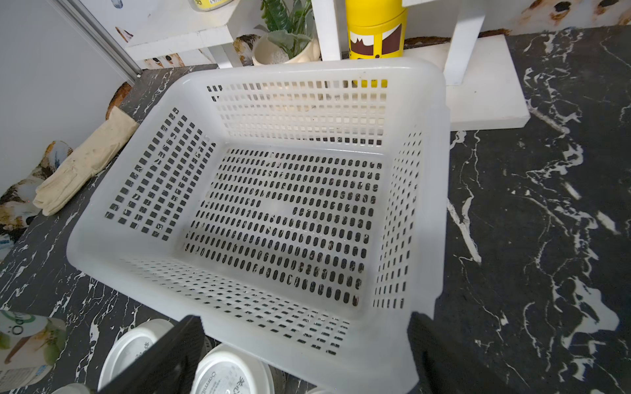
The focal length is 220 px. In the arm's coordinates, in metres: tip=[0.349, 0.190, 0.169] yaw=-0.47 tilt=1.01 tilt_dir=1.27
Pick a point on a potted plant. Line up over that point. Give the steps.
Potted plant: pixel (288, 44)
Where the gripper would land: (338, 330)
Gap right in the image ≈ -0.040 m
Gap up in the image ≈ 0.312 m
Image right, in the arm's axes = (cos(yaw), sin(yaw)) = (cos(-0.47), sin(-0.47)) = (0.892, -0.453)
Image up, in the arm's axes = (-sin(yaw), cos(yaw)) = (0.453, 0.892)
Move = gap right × image right + gap up × image up = -0.040 × (0.892, -0.453) + 0.312 × (0.453, 0.892) = (0.106, 0.296) m
New position = tip + move = (0.349, 0.190) + (0.106, 0.296) = (0.455, 0.486) m
Length of the move = √(0.106² + 0.296²) = 0.314 m
Lined up before the move (within 0.02 m)? 0.314 ≥ 0.02, so no
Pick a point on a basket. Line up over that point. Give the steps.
Basket: pixel (264, 216)
Where the gripper would land: (338, 330)
Gap right in the image ≈ -0.099 m
Gap up in the image ≈ 0.127 m
Image right, in the arm's axes = (cos(yaw), sin(yaw)) = (cos(-0.47), sin(-0.47)) = (0.892, -0.453)
Image up, in the arm's axes = (-sin(yaw), cos(yaw)) = (0.453, 0.892)
Move = gap right × image right + gap up × image up = -0.099 × (0.892, -0.453) + 0.127 × (0.453, 0.892) = (-0.031, 0.158) m
New position = tip + move = (0.349, 0.190) + (-0.031, 0.158) = (0.318, 0.348) m
Length of the move = √((-0.031)² + 0.158²) = 0.161 m
Lined up before the move (within 0.02 m)? 0.161 ≥ 0.02, so no
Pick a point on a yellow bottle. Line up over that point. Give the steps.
Yellow bottle: pixel (375, 18)
Where the gripper would land: (338, 330)
Gap right in the image ≈ 0.071 m
Gap up in the image ≈ 0.288 m
Image right, in the arm's axes = (cos(yaw), sin(yaw)) = (cos(-0.47), sin(-0.47)) = (0.892, -0.453)
Image up, in the arm's axes = (-sin(yaw), cos(yaw)) = (0.453, 0.892)
Move = gap right × image right + gap up × image up = 0.071 × (0.892, -0.453) + 0.288 × (0.453, 0.892) = (0.194, 0.225) m
New position = tip + move = (0.349, 0.190) + (0.194, 0.225) = (0.543, 0.415) m
Length of the move = √(0.194² + 0.225²) = 0.297 m
Lined up before the move (within 0.02 m)? 0.297 ≥ 0.02, so no
